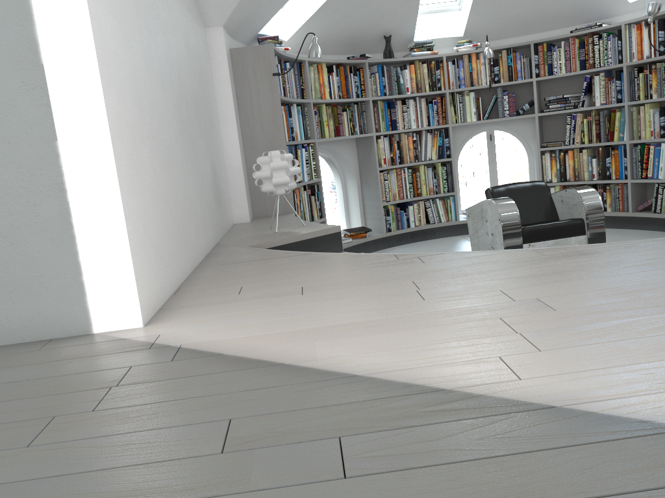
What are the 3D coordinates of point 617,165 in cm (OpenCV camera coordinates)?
(292, -68, 591)

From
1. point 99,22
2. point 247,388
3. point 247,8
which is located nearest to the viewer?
point 247,388

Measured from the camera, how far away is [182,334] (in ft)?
5.80

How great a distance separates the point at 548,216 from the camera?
4.72 m

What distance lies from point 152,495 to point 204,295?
1.35 meters

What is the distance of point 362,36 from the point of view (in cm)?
619

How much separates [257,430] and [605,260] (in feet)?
4.89

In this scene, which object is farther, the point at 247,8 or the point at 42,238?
the point at 247,8

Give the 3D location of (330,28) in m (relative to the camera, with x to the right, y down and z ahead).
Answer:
(-0.02, -2.06, 5.81)

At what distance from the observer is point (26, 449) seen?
3.72ft

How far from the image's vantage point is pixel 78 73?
1.77m

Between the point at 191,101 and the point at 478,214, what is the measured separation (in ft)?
8.14

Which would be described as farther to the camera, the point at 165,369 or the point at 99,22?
the point at 99,22

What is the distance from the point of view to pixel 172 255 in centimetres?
241

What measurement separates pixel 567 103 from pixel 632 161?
2.98 ft

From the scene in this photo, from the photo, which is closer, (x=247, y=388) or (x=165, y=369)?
(x=247, y=388)

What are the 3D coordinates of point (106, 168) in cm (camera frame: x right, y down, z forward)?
(-71, -20, 182)

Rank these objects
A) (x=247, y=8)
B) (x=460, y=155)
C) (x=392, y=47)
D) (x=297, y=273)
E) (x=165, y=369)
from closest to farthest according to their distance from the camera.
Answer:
1. (x=165, y=369)
2. (x=297, y=273)
3. (x=247, y=8)
4. (x=392, y=47)
5. (x=460, y=155)

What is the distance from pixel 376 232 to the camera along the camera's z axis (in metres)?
6.48

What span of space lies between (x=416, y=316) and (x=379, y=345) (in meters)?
0.25

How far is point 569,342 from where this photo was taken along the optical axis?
1.34 meters

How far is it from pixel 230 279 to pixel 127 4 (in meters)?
1.16

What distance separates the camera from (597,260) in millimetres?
2064
